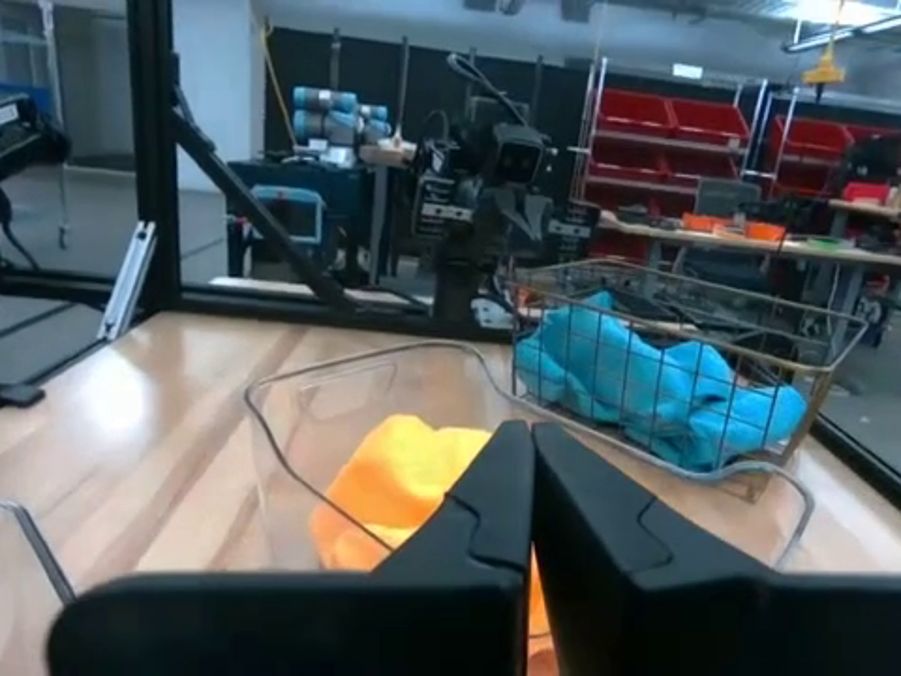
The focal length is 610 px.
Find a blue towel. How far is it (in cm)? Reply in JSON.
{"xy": [663, 393], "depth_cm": 50.6}
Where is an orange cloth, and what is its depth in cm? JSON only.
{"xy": [404, 468], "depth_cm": 31.4}
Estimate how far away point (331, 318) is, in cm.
75.2
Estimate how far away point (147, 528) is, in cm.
36.1
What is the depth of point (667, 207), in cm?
365.1
